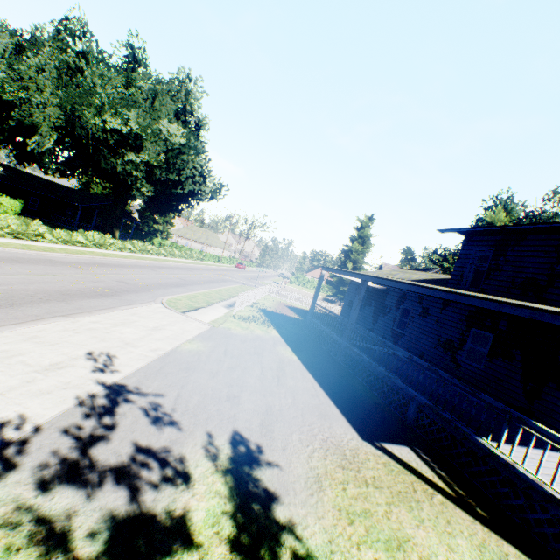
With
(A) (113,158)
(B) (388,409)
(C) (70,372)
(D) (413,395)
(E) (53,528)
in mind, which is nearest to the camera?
(E) (53,528)

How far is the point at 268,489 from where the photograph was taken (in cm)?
464

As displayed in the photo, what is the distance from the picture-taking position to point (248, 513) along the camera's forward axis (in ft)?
13.4

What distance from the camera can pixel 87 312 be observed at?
32.3 feet

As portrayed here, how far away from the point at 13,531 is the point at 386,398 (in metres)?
10.4

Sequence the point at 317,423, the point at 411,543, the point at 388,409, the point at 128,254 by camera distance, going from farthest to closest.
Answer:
the point at 128,254
the point at 388,409
the point at 317,423
the point at 411,543

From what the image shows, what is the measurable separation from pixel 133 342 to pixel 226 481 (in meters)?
5.57

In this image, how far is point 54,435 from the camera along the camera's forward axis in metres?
4.41

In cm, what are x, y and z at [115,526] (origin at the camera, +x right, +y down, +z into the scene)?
(-199, 298, 338)

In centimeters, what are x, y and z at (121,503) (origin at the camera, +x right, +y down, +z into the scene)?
(-208, 293, 368)

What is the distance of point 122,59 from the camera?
3234 cm

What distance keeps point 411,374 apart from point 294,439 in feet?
23.9

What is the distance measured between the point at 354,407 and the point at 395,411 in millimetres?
1685

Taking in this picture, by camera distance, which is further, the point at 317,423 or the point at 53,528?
the point at 317,423

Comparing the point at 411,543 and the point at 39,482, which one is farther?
the point at 411,543

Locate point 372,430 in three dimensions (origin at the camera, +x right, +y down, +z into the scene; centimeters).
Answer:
(255, 417, 773)

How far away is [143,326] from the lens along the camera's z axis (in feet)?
33.0

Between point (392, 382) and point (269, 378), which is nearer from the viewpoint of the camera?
point (269, 378)

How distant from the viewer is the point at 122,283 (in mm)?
16109

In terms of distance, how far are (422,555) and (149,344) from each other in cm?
806

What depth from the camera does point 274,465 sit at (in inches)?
207

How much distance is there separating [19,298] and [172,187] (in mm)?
27898

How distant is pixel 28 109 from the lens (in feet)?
82.4
